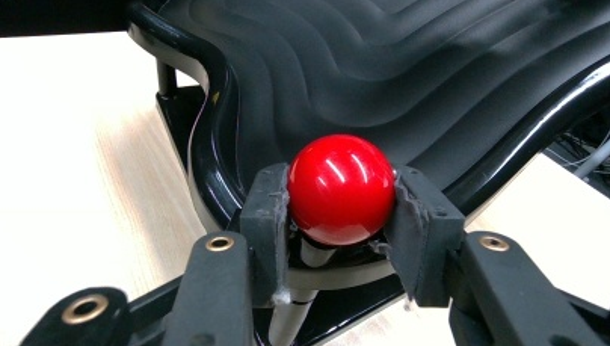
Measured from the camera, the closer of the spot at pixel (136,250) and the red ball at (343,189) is the red ball at (343,189).
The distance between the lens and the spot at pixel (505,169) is 4.8 in.
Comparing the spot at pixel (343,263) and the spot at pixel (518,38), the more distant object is the spot at pixel (518,38).
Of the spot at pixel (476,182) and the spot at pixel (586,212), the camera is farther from the spot at pixel (586,212).
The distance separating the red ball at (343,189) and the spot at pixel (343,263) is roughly 1.1 in.
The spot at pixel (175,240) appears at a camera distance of 9.0 in.
